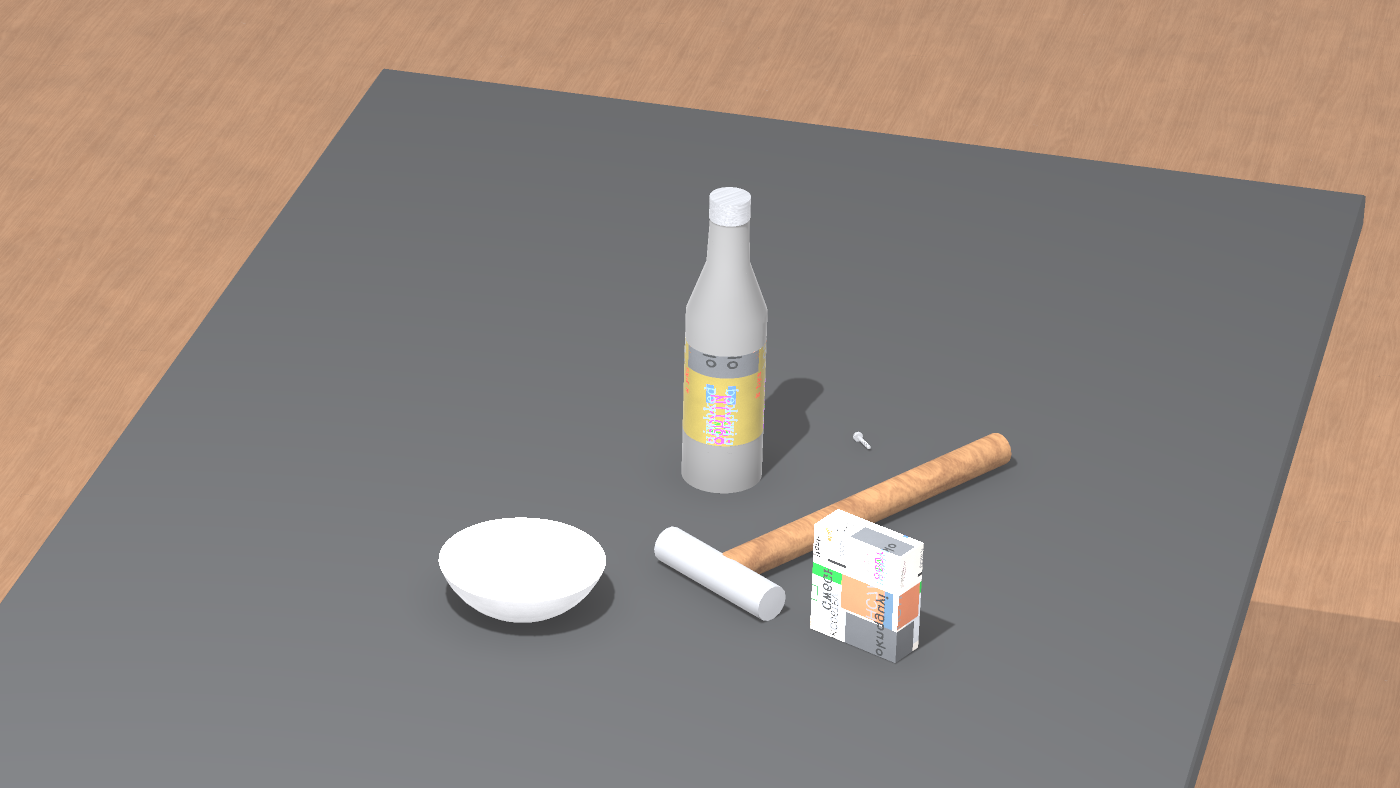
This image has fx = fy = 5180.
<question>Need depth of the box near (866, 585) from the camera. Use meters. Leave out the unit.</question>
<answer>3.62</answer>
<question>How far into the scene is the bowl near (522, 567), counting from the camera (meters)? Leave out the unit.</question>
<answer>3.72</answer>
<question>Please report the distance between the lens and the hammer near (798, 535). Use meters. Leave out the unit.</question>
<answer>3.74</answer>
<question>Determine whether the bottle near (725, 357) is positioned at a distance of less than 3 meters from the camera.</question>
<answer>No</answer>
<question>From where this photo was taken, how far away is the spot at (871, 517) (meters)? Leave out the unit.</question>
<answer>3.79</answer>
